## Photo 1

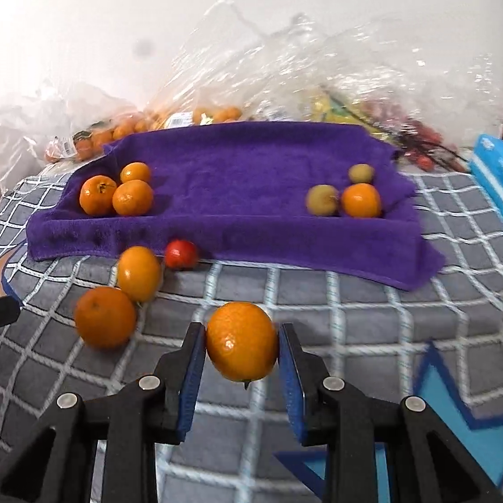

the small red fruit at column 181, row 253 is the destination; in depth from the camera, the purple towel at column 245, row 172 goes closer
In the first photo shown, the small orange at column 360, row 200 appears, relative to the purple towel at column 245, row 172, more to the right.
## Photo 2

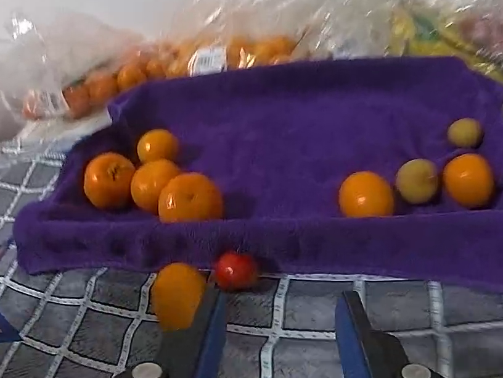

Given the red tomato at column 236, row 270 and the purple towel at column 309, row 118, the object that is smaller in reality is the red tomato.
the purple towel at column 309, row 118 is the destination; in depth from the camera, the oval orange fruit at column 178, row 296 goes farther
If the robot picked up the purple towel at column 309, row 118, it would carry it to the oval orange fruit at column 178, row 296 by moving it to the left in the frame.
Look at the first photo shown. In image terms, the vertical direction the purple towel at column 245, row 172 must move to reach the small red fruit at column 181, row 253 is down.
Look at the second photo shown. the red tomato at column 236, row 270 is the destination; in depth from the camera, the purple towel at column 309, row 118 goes closer
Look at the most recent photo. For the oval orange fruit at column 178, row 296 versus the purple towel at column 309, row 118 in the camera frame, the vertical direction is down.
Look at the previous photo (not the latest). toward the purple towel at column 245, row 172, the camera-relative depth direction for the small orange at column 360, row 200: farther
